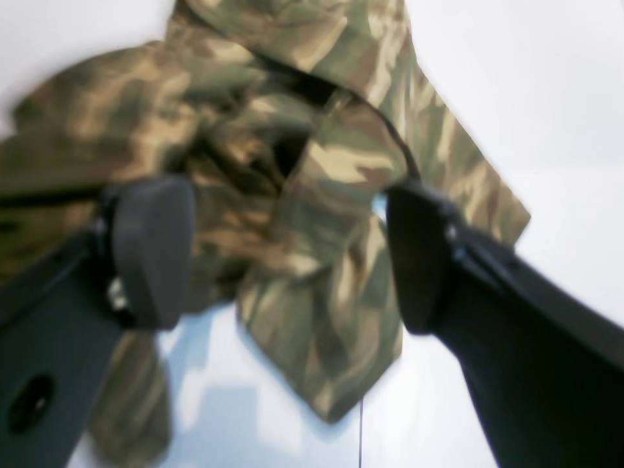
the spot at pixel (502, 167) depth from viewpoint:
0.30 m
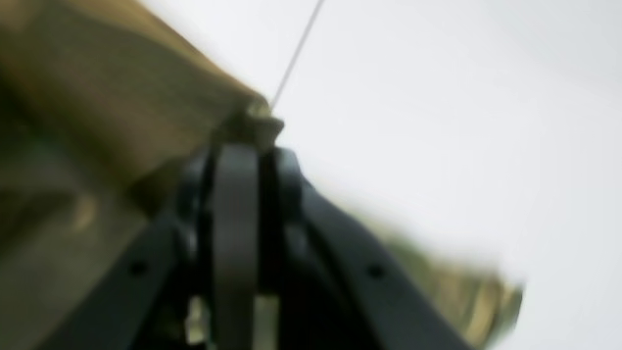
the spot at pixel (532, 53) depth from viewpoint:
0.25 m
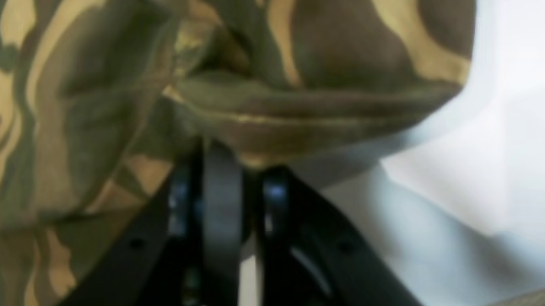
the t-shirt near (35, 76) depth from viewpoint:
0.13 m
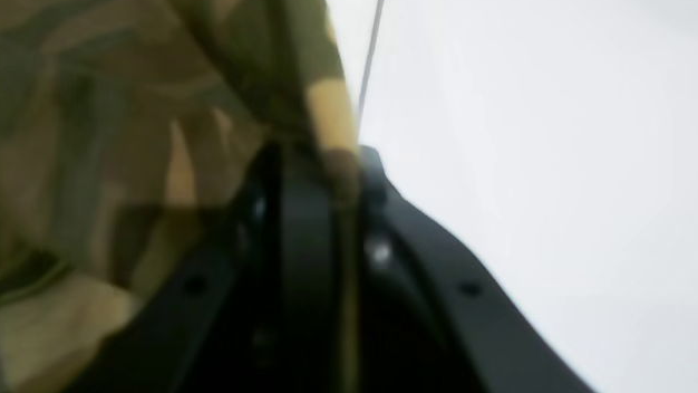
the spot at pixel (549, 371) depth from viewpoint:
0.07 m
